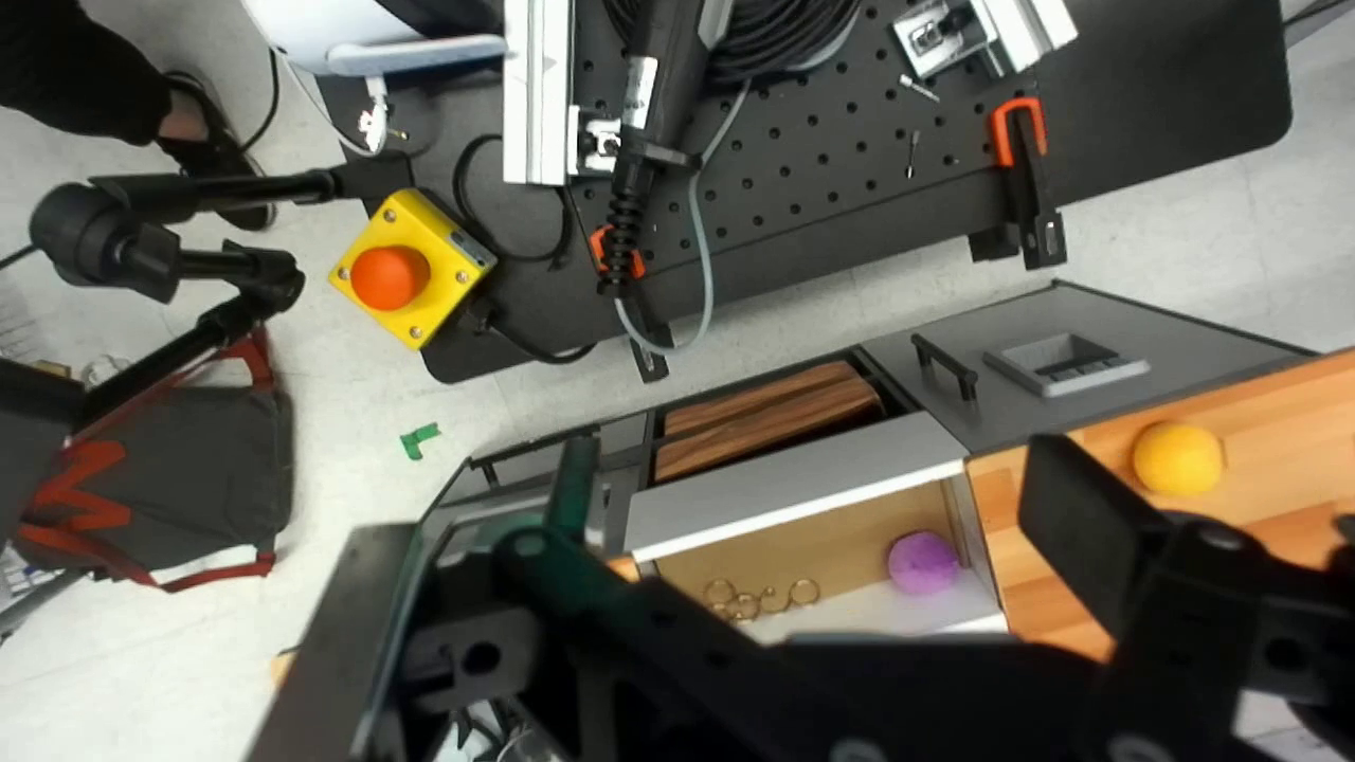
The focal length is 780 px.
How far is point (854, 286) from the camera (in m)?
1.320
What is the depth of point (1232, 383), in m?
0.702
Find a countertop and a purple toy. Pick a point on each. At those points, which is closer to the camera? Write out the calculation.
Countertop: at (1285, 413), depth ≈ 69.3 cm
Purple toy: at (922, 562), depth ≈ 82.1 cm
Depths: 69.3 < 82.1
Answer: countertop
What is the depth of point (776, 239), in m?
0.619
